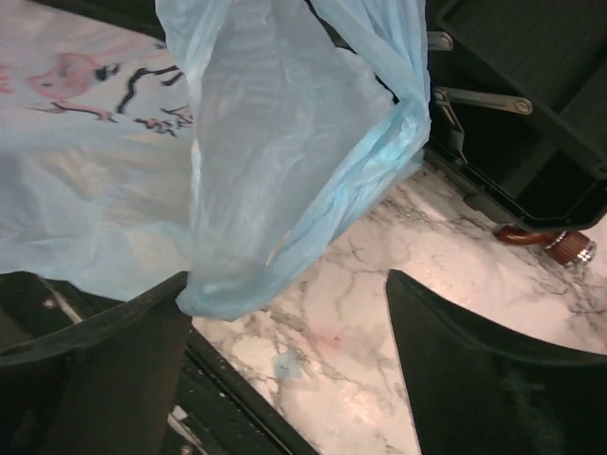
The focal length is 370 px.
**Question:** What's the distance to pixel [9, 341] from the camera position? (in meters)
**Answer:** 0.448 m.

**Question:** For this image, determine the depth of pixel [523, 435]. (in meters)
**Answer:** 0.060 m.

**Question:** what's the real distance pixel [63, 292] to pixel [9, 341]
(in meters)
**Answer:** 0.089 m.

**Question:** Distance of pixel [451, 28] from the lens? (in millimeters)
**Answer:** 227 mm.

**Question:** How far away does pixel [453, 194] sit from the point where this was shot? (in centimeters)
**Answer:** 41.8 cm.

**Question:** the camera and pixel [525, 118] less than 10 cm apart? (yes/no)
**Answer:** No.

